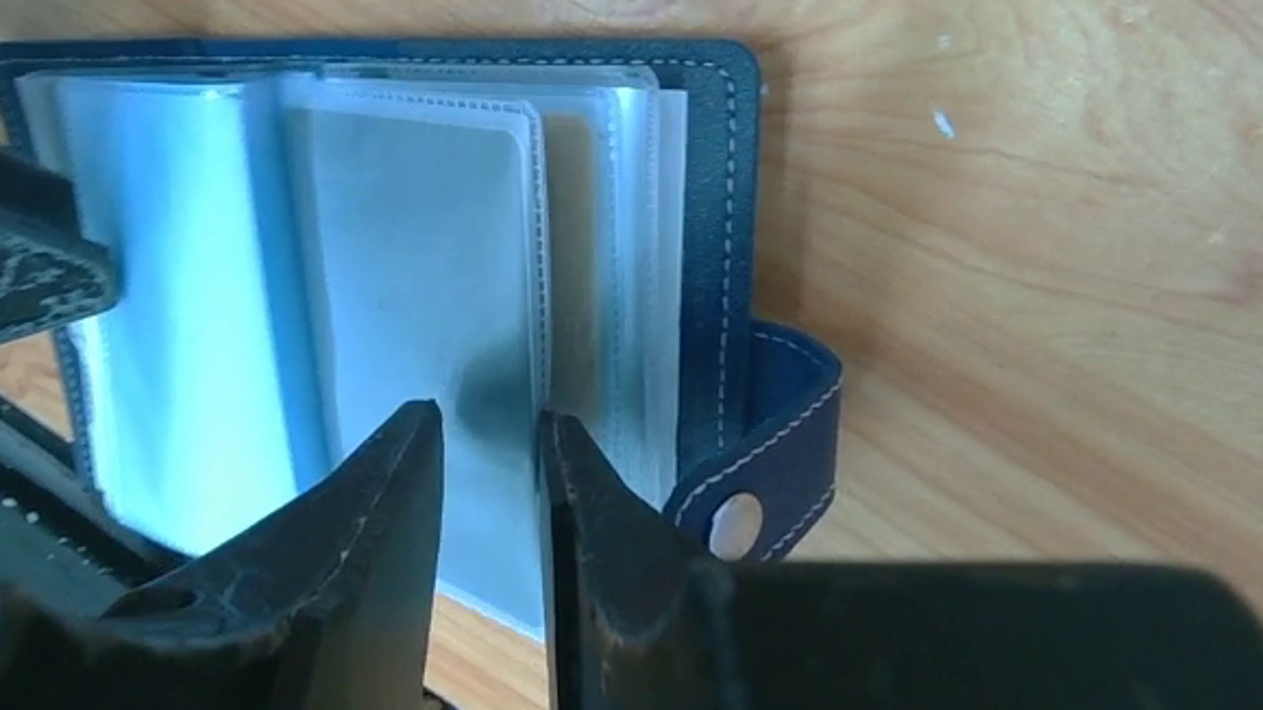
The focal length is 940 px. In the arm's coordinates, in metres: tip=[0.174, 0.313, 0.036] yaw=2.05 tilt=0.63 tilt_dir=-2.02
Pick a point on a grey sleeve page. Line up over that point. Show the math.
Grey sleeve page: pixel (414, 275)
Spot straight below the gripper: (508, 403)
Offset right in the image ≈ -0.018 m
Offset up in the image ≈ 0.020 m
Image right, in the arm's axes = (cos(yaw), sin(yaw)) = (cos(2.05), sin(2.05)) = (-0.461, 0.887)
Image up, in the arm's axes = (-sin(yaw), cos(yaw)) = (-0.887, -0.461)
Move = offset right × image right + offset up × image up = -0.018 × (-0.461, 0.887) + 0.020 × (-0.887, -0.461) = (-0.009, -0.025) m
Target = tip + move = (0.174, 0.313) + (-0.009, -0.025) = (0.165, 0.288) m
Length of the move = √((-0.009)² + (-0.025)²) = 0.027 m
Lined up before moving (within 0.02 m)? 0.027 ≥ 0.02, so no
